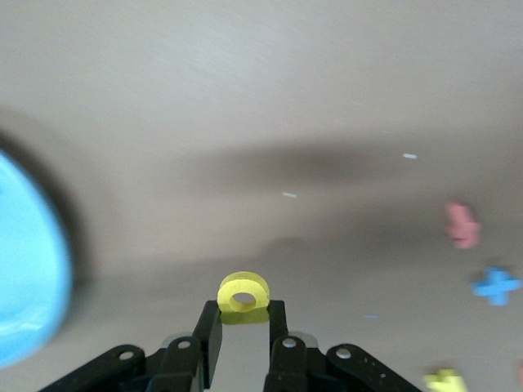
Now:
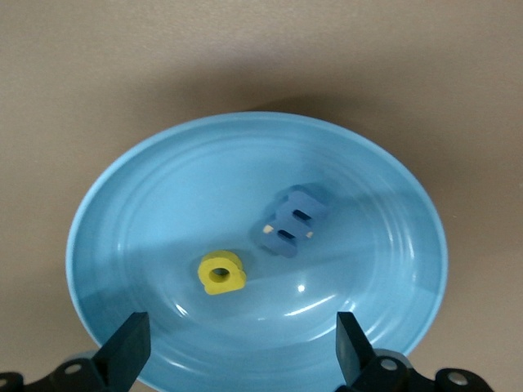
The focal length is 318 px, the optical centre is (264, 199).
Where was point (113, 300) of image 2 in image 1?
out of view
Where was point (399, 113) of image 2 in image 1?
[43, 127]
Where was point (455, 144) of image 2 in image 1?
[91, 155]
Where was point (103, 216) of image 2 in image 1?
out of view
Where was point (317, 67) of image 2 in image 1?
out of view
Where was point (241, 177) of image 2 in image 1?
out of view
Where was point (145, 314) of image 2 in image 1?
on the gripper
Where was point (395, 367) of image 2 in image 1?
on the gripper
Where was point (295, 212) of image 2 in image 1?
out of view
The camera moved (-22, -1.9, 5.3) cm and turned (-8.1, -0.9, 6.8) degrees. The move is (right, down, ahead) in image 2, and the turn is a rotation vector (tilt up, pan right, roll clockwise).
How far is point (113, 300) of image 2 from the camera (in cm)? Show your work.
Match in image 1: out of view, so can't triangulate
Depth ≈ 18.1 cm
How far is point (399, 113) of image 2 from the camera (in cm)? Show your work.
Match in image 1: (43, 127)
Lens distortion: small
Corrected for the turn = (43, 127) rotated by (8.1, 0.9, -6.8) degrees = (33, 107)
Parallax in x = 33 − 399 = -366 px
Pixels from centre = 33 − 264 = -231 px
Depth = (focal length × move right − pixels from centre × move ahead) / parallax = (318 × (-22) − (-231) × 5.3) / (-366) = (-6996 − (-1224.3)) / (-366) = -5771.7 / (-366) = 15.8 cm
